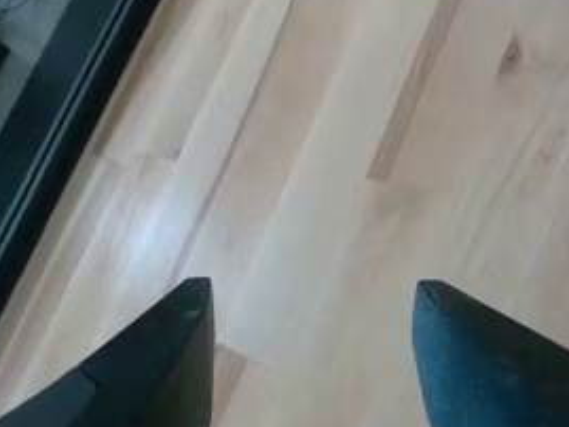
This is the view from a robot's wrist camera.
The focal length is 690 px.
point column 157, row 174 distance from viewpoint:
40.9 cm
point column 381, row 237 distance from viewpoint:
30.1 cm
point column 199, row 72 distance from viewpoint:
42.3 cm
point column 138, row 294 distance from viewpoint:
37.5 cm
